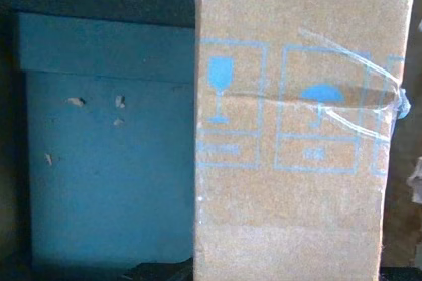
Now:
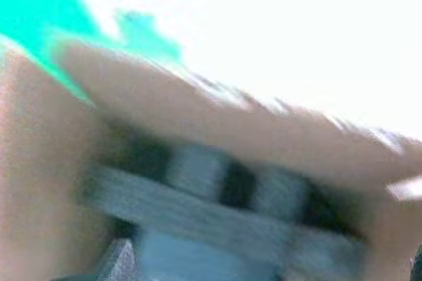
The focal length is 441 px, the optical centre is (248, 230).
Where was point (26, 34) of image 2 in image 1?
out of view
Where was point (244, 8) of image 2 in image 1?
out of view
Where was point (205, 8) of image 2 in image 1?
out of view
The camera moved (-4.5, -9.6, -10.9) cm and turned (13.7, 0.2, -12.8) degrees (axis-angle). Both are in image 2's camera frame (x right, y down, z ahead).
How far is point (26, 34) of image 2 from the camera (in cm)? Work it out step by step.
Match in image 1: out of view, so can't triangulate
Depth by eye ≈ 42.6 cm
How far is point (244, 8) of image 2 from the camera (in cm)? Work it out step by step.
Match in image 1: out of view, so can't triangulate
Depth by eye ≈ 42.8 cm
